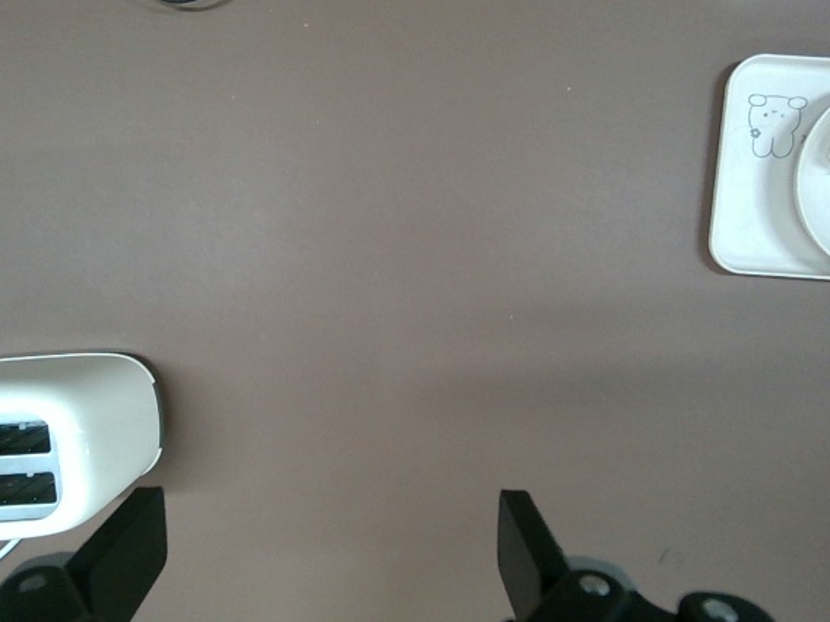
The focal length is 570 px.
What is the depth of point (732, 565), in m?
0.613
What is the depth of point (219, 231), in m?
0.588
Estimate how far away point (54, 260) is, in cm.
59.1
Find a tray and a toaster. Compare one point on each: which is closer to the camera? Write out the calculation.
Tray: pixel (750, 194), depth ≈ 57.8 cm
Toaster: pixel (21, 443), depth ≈ 48.4 cm
Compare the depths: 48.4 < 57.8
Closer: toaster
